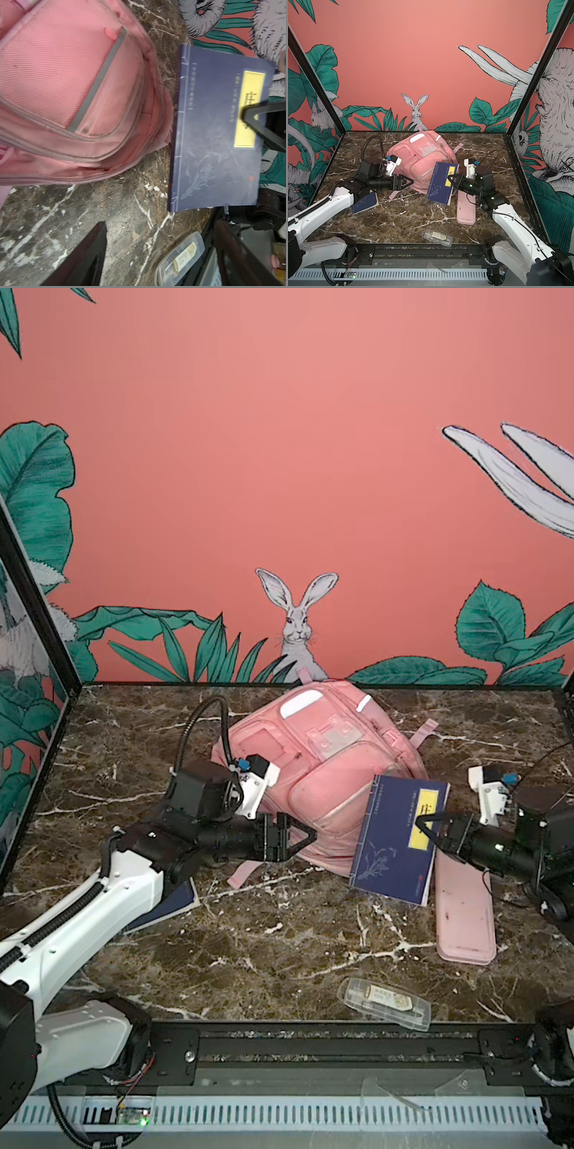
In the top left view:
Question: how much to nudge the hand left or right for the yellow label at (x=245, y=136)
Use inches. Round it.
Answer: 5 in to the right, roughly.

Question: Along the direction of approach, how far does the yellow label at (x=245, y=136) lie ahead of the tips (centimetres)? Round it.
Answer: About 13 cm along the axis.

